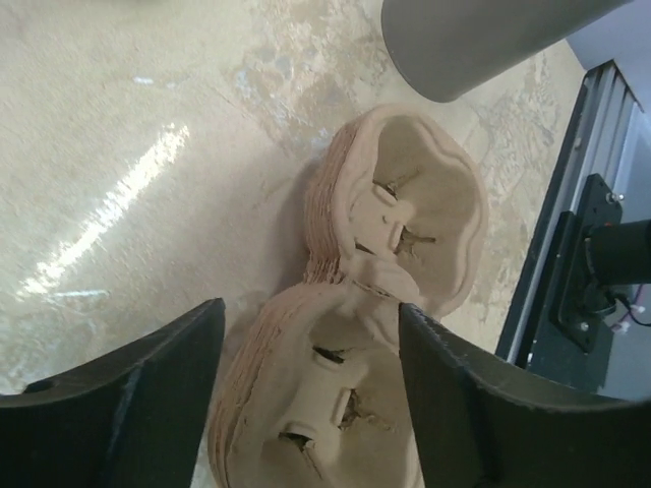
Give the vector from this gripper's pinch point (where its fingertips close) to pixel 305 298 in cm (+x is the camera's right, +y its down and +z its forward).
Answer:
(-0.3, -0.2, 2.3)

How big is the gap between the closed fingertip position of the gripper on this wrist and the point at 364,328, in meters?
0.04

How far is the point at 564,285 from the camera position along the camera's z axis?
387mm

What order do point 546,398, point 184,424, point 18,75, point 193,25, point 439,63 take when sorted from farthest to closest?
1. point 439,63
2. point 193,25
3. point 18,75
4. point 184,424
5. point 546,398

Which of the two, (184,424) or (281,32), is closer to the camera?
(184,424)

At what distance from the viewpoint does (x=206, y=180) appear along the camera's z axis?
221 mm

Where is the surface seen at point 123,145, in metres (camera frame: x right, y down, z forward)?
(-0.106, -0.052, 0.200)

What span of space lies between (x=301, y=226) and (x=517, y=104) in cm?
29.4

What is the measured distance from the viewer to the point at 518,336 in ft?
1.18

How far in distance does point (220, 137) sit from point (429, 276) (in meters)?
0.14

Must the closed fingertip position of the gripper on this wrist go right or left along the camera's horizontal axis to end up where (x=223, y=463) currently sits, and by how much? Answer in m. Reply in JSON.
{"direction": "left", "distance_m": 0.032}

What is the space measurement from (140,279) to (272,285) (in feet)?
0.23

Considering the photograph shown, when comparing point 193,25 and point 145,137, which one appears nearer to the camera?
point 145,137

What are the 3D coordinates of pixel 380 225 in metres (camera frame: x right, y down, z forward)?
(0.031, -0.014, 0.251)

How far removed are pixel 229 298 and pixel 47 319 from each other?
0.273 ft

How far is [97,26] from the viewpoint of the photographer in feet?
0.66

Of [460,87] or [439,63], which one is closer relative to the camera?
[439,63]

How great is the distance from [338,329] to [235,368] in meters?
0.05

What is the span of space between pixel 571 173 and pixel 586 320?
0.549 feet

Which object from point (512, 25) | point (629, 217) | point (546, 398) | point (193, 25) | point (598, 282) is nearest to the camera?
point (546, 398)

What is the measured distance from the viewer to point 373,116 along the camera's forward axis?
0.20 m

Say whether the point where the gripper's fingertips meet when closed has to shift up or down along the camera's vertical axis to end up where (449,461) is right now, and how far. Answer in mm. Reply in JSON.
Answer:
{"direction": "down", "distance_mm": 26}

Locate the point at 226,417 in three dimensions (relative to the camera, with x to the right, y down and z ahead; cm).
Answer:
(-4.2, 6.7, 15.5)

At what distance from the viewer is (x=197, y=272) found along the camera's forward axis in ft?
0.69

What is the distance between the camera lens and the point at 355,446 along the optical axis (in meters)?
0.20

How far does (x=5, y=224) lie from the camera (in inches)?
6.71

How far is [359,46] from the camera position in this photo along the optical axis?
29.6cm
